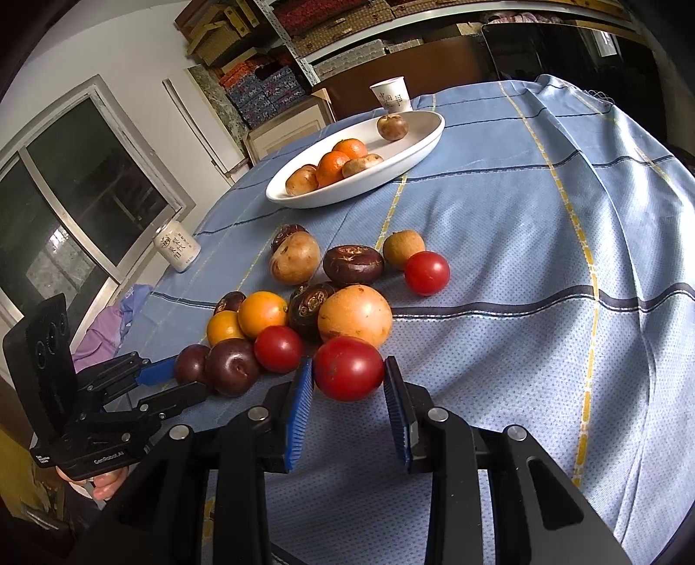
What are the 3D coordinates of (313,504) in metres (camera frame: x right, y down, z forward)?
(-0.017, 0.097, 0.097)

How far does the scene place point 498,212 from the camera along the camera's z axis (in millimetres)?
176

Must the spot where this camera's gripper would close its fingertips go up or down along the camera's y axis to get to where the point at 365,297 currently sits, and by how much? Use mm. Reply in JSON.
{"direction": "up", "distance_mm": 36}

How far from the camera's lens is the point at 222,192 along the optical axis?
4.707ft

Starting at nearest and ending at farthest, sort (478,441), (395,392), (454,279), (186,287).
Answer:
(478,441), (395,392), (454,279), (186,287)

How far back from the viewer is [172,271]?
1.495 feet

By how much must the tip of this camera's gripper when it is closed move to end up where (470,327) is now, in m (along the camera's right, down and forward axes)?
(0.063, -0.020, 0.003)

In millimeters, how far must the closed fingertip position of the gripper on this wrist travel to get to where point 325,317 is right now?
32

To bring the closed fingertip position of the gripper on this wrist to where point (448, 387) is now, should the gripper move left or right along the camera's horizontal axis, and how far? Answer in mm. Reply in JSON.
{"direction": "right", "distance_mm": 47}

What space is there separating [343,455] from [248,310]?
117 millimetres

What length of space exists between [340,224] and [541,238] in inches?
7.17

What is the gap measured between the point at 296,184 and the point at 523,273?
0.26 meters

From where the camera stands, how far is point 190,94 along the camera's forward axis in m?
1.07

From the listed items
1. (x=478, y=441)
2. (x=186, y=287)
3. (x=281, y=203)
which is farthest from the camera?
(x=186, y=287)

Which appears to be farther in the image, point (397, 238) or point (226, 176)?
point (226, 176)

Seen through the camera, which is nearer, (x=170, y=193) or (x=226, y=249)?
(x=226, y=249)

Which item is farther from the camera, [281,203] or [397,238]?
[281,203]

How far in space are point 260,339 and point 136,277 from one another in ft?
4.41

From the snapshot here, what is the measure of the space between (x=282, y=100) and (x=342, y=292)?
169.3cm

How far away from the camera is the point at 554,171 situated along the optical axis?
172 mm

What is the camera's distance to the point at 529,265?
13.8cm

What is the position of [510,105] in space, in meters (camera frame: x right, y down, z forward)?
(0.272, -0.323, 0.305)

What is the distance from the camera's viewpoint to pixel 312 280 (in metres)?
0.22

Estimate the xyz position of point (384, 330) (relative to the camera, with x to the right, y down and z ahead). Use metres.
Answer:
(0.019, 0.018, 0.140)

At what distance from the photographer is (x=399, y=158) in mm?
224

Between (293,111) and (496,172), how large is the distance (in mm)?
1454

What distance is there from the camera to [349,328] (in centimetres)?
13.6
